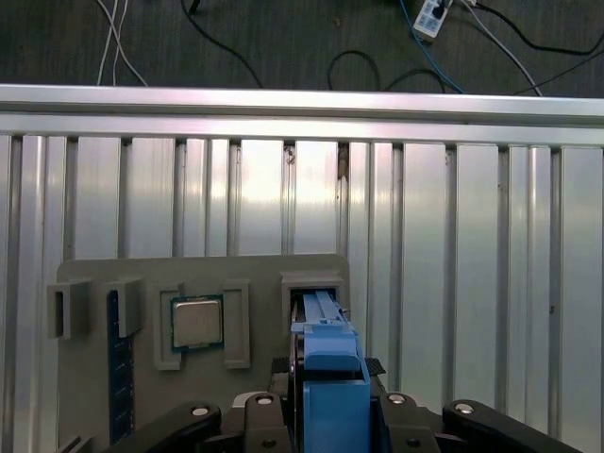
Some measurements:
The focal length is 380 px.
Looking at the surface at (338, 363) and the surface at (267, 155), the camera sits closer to the surface at (338, 363).
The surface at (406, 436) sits 3.6 in from the camera.
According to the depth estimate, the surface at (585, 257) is 11.0 in from the camera.
